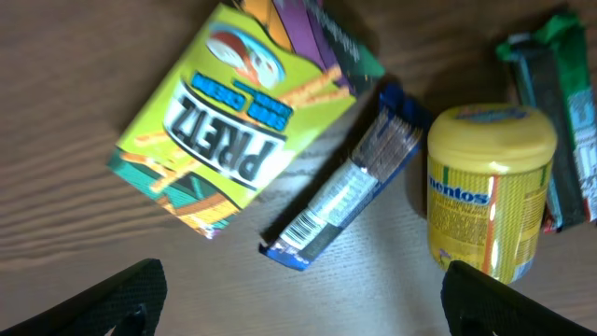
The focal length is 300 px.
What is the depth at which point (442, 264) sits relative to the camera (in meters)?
0.179

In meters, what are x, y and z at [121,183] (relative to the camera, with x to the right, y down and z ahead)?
(-0.127, 0.011, 0.213)

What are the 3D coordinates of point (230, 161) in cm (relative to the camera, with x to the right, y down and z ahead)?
(-4.0, -0.4, 17.3)

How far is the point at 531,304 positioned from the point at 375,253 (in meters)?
0.168

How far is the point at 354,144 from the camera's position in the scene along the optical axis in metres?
0.181

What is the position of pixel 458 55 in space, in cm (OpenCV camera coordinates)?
(8.9, -6.4, 16.9)

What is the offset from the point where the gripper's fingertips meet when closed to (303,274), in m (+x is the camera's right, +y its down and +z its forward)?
(0.004, 0.051, 0.146)

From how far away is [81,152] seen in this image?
0.672 feet

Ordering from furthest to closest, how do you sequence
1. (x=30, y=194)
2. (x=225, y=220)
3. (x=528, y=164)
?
1. (x=30, y=194)
2. (x=225, y=220)
3. (x=528, y=164)

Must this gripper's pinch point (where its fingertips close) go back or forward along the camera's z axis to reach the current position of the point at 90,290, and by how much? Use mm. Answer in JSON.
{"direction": "back", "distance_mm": 25}

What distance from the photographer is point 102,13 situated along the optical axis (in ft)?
0.553

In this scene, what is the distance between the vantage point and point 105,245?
23.7 cm

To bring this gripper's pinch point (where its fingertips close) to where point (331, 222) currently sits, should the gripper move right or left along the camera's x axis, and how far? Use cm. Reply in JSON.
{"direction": "right", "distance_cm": 2.1}

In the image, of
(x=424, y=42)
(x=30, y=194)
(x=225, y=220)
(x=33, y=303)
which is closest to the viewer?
(x=424, y=42)

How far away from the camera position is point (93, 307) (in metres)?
0.065

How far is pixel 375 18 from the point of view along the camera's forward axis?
0.537 ft

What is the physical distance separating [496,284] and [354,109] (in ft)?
0.422

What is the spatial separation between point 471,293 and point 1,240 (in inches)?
12.91

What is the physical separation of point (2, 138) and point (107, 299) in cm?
21.3

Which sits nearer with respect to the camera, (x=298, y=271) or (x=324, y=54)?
(x=324, y=54)

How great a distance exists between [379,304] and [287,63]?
207 mm

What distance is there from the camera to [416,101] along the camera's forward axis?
18.1 cm

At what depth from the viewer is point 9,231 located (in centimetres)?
23.6

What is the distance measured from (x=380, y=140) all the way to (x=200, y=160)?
103 millimetres

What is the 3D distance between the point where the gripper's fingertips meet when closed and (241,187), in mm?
95

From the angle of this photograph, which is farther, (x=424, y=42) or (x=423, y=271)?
(x=423, y=271)

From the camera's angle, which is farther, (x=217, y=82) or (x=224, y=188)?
(x=224, y=188)
